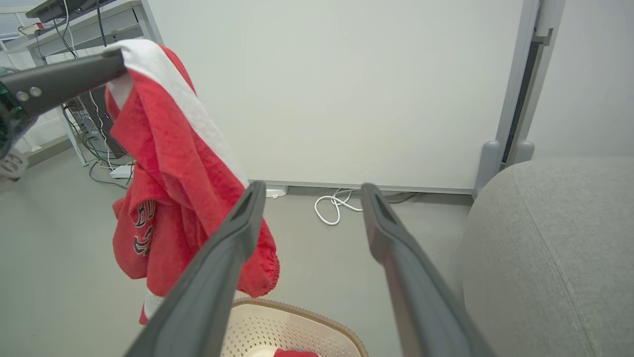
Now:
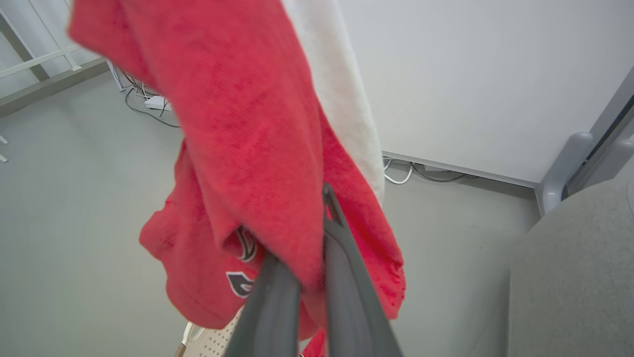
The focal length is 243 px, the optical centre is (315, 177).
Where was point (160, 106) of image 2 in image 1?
[127, 174]
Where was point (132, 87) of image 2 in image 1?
[97, 160]
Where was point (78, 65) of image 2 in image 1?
[38, 146]
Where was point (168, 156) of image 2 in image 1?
hidden
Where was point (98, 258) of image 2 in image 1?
[66, 333]
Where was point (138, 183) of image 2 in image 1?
[106, 251]
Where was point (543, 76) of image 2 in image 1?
[447, 103]
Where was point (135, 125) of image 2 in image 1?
[101, 196]
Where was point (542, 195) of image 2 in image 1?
[477, 198]
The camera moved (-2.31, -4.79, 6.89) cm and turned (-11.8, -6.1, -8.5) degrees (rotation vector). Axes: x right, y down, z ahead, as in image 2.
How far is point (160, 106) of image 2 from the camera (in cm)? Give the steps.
Same point in image 1: (127, 174)
Lens distortion: small
Corrected for the turn = (127, 174) rotated by (11.8, 6.1, 8.5) degrees = (166, 100)
Parallax in x = 166 - 160 = 6 px, too small to triangulate
Depth ≈ 133.2 cm
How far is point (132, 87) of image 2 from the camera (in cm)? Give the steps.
Same point in image 1: (97, 160)
Lens distortion: too large to triangulate
Depth ≈ 163.7 cm
